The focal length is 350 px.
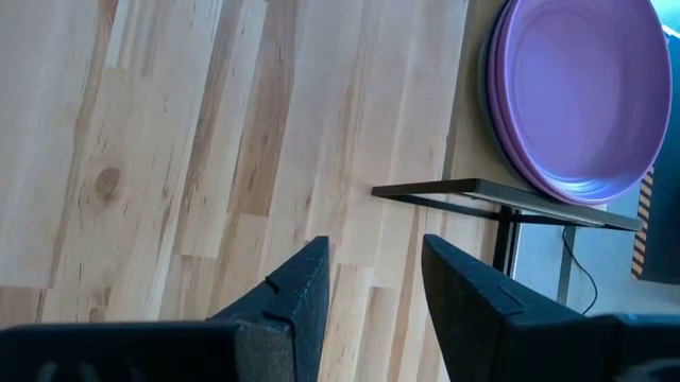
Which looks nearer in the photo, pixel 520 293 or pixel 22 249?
pixel 520 293

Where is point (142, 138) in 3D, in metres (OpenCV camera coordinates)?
(-0.196, -0.051, 0.330)

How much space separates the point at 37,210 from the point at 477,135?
15.26 inches

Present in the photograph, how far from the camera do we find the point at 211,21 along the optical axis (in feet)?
1.157

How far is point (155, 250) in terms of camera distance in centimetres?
33.5

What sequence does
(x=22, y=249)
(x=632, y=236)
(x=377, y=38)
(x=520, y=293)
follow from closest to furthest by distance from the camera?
(x=520, y=293) → (x=22, y=249) → (x=377, y=38) → (x=632, y=236)

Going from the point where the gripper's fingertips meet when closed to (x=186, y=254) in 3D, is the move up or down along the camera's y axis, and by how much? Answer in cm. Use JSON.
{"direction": "down", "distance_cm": 4.4}

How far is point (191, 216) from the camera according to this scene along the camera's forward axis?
34.6cm

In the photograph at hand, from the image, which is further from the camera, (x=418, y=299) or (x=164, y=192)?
(x=418, y=299)

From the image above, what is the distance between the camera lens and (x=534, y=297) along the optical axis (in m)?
0.067

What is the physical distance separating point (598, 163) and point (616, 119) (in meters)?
0.048

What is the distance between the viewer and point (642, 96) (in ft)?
1.020

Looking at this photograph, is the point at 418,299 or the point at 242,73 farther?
the point at 418,299

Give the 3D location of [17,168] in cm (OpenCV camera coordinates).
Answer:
(-28.6, -2.0, 29.6)

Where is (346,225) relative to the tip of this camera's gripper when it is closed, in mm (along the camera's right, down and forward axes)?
(-10, 21, 297)

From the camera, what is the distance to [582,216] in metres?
0.293

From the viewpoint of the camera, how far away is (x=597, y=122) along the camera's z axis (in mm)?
308

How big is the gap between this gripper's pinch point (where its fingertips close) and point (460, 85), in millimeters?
227

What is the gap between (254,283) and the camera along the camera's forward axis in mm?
369

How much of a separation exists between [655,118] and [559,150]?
0.100m

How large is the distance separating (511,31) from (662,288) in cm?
260.4

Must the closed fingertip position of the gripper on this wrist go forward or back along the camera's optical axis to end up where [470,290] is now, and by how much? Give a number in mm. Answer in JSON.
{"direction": "back", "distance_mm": 36}

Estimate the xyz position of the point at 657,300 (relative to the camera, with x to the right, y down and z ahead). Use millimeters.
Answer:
(1837, 648, 2021)

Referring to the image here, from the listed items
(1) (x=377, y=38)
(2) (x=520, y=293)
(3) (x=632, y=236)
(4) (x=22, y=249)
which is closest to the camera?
(2) (x=520, y=293)

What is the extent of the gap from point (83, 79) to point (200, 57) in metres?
0.105

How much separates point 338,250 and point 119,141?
249 mm

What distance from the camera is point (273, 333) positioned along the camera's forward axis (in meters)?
0.047
